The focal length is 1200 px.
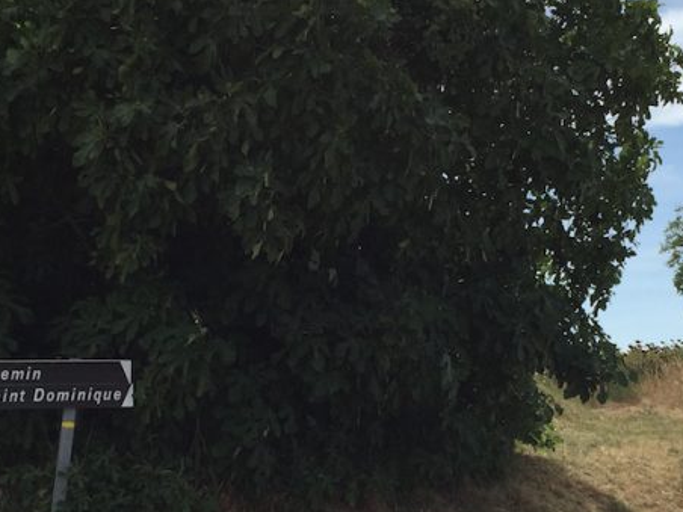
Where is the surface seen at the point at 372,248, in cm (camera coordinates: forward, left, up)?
(1238, -32, 7)

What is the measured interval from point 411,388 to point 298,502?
1786 millimetres

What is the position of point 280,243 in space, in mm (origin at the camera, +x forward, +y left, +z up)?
(10401, 526, 100)

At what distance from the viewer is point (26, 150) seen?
10985 millimetres

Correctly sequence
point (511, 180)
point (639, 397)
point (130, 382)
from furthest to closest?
point (639, 397) > point (511, 180) > point (130, 382)

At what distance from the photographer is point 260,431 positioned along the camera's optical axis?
1141cm

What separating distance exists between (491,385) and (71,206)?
16.3 ft

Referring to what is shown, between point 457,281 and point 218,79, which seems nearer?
point 218,79

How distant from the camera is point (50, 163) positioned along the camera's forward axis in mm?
11669

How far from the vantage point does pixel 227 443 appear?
11558mm

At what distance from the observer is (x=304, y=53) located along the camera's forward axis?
10220mm

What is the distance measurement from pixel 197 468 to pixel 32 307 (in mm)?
2338

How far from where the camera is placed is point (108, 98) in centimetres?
1116

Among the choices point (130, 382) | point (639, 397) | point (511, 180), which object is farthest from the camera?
point (639, 397)

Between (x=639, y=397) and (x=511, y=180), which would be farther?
(x=639, y=397)

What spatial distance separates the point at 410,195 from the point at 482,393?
3.60 meters

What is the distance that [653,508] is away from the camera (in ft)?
53.8

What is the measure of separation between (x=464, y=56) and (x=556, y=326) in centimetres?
326

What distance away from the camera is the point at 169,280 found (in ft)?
38.3

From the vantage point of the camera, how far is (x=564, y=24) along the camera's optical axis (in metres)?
13.0

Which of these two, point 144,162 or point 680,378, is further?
point 680,378

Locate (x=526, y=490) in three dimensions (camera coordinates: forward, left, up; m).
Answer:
(15.41, -2.40, -3.03)

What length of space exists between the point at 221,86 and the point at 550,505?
7591 mm
